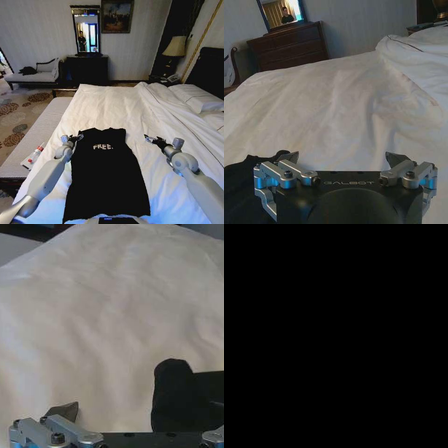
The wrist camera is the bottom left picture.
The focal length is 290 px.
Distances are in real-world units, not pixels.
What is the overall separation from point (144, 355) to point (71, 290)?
161mm

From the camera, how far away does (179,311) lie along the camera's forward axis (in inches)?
16.44

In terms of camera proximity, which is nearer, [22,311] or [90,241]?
[22,311]

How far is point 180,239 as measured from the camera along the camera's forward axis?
0.935m

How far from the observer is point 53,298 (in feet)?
1.183

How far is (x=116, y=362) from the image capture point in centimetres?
27.3

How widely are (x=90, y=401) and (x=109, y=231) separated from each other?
2.393 ft

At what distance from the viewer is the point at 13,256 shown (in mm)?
1037

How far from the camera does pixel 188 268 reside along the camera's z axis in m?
0.618

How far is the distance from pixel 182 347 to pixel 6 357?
0.182m

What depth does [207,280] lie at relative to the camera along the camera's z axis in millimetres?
571

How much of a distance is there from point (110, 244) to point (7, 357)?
1.765 feet

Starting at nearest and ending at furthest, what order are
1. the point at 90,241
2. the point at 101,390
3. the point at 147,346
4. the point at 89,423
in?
the point at 89,423
the point at 101,390
the point at 147,346
the point at 90,241

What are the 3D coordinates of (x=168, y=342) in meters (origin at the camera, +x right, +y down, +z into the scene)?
(0.063, 0.007, 0.321)

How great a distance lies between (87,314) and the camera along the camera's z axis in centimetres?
33.7

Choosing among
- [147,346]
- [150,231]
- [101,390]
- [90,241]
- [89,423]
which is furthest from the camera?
[150,231]

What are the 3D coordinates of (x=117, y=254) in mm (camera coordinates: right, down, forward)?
(14, -181, 643)

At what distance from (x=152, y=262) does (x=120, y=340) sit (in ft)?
1.202

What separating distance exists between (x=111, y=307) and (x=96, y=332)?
7.5 centimetres

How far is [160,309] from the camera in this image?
410 millimetres

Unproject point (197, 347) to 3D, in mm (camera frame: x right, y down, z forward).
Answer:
(98, 13, 326)

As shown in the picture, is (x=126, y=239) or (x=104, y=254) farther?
(x=126, y=239)

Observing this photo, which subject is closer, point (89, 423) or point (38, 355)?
point (89, 423)
